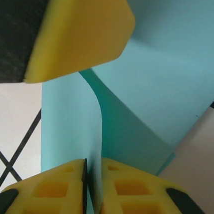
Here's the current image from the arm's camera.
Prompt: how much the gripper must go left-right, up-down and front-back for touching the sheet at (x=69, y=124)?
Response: Left by 1.1 centimetres, then up by 1.1 centimetres, then forward by 2.0 centimetres

